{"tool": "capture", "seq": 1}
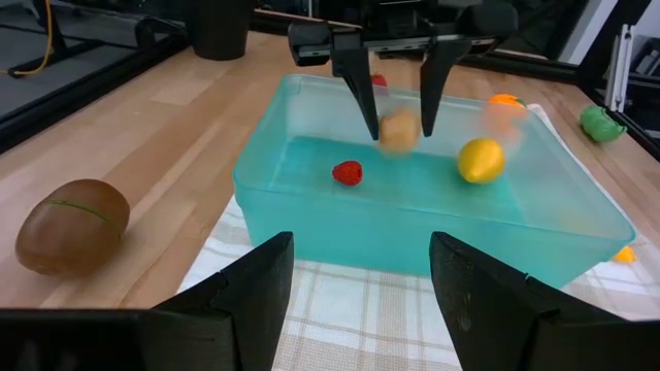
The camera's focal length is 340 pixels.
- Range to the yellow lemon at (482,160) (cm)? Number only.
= 31.4
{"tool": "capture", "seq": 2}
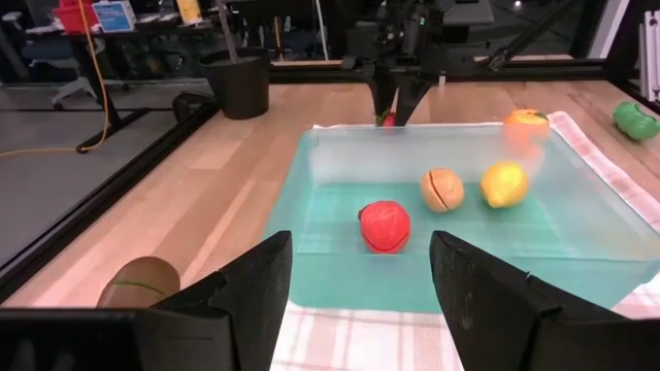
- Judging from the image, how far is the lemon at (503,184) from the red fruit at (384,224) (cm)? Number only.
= 13.0
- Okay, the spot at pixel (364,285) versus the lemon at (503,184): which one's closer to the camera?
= spot at pixel (364,285)
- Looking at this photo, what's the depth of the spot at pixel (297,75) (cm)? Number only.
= 72.7
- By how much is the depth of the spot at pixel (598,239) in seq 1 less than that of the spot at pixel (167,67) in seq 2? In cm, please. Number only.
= 326.5
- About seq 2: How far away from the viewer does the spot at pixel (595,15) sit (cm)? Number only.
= 285.4
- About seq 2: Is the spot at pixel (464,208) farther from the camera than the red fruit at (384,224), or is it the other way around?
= spot at pixel (464,208)
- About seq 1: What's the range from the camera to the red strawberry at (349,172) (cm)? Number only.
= 30.4
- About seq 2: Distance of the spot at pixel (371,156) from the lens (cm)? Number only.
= 37.5
